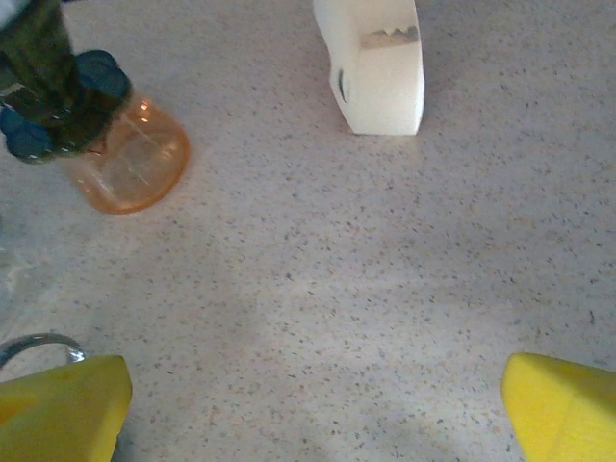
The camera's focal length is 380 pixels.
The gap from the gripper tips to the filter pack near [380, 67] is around 0.233 meters.
